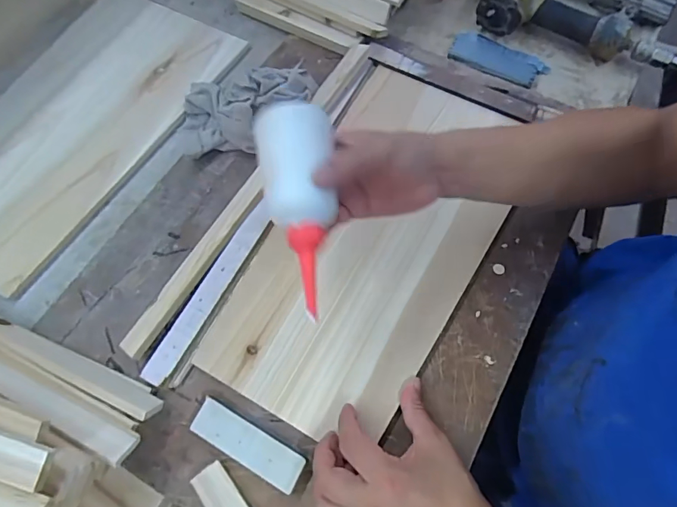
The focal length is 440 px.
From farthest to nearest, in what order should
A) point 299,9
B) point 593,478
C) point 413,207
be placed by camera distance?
point 299,9 → point 413,207 → point 593,478

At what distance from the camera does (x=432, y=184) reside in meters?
0.387

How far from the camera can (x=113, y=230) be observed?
0.538m

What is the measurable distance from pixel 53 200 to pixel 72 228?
42 mm

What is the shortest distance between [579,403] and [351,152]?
255mm

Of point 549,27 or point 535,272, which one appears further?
point 549,27

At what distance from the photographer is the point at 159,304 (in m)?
0.474

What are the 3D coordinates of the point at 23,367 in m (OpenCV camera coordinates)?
(-0.282, 0.102, 0.423)

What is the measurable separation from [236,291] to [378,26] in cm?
39.3

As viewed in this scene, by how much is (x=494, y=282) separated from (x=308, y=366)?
0.700ft

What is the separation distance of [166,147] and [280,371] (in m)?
0.331

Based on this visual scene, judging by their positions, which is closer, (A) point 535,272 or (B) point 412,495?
(B) point 412,495

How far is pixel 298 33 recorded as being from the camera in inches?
24.01

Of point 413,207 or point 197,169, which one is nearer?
point 413,207

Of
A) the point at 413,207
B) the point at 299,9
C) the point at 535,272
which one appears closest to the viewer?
the point at 413,207

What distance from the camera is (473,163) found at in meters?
0.380

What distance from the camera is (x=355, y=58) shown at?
56.0 centimetres

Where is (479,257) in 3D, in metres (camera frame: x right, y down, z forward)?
(0.153, 0.005, 0.464)

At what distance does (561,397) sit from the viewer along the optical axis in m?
0.349

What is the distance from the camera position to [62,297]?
49.6cm

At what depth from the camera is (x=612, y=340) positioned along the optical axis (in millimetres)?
315

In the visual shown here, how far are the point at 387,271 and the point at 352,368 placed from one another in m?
0.107

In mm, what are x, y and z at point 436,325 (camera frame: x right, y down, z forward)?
(102, 74, 447)
